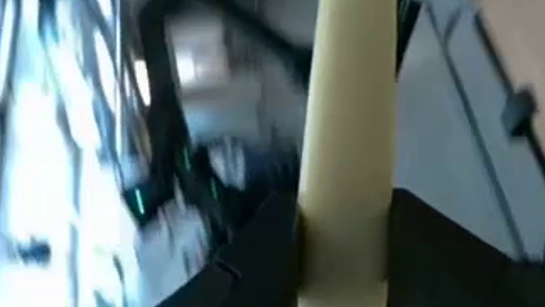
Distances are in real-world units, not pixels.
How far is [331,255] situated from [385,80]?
32mm

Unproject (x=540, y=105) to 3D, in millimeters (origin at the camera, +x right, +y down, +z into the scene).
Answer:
(239, -43, 476)

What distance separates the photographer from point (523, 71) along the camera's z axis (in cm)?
49.5

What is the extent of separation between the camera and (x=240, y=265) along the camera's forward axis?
73mm

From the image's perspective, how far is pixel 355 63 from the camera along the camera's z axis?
9.4 centimetres

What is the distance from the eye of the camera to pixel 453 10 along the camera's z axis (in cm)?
60.9

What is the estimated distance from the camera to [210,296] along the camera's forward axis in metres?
0.065

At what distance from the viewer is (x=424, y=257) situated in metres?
0.077

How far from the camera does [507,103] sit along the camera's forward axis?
52.1 centimetres

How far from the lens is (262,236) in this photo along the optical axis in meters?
0.083

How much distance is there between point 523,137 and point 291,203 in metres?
0.480

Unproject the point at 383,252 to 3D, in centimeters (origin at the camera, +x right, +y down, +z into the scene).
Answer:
(1.9, 1.7, 9.3)

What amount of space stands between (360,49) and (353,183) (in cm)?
2.3

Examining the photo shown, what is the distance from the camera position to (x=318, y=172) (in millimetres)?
94

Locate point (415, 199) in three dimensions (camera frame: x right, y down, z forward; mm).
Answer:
(26, 8, 100)
